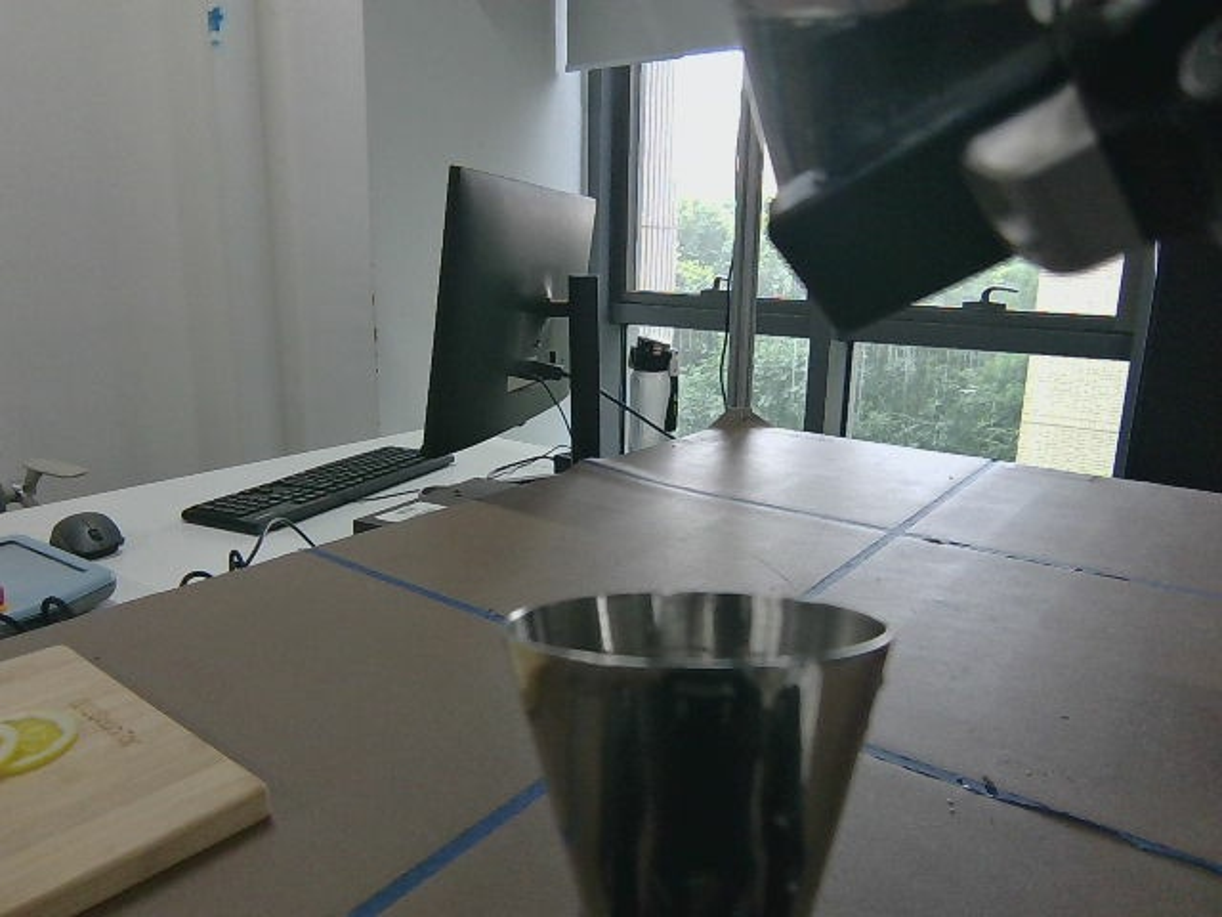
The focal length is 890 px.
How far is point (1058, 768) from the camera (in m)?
0.49
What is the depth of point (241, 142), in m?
2.38
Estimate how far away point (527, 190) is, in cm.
109.3
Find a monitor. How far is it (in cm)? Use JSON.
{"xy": [516, 239], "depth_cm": 108.3}
